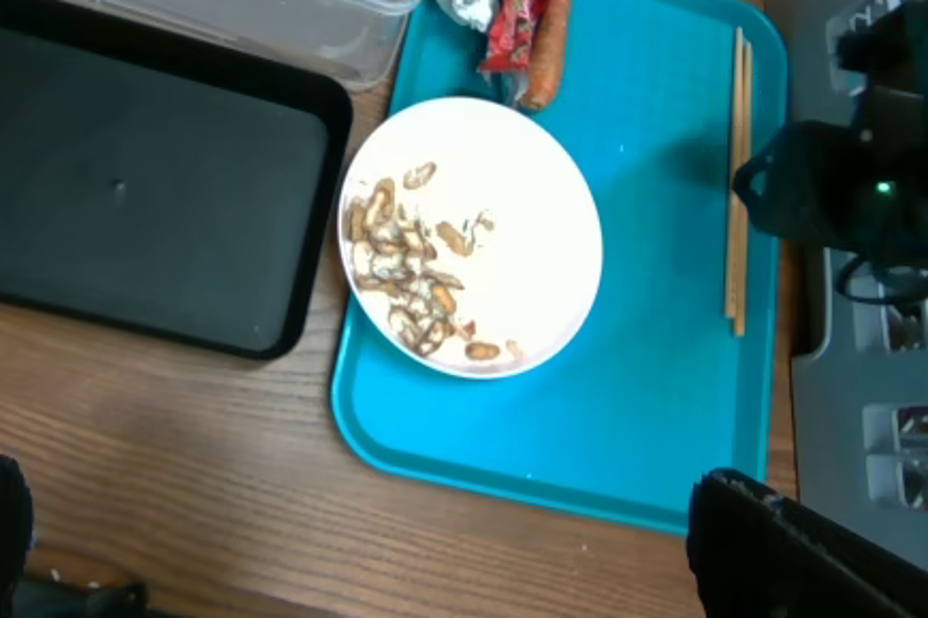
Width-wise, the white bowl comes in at 7.3 inches.
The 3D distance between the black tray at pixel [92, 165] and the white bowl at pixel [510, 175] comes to 10.9 inches.
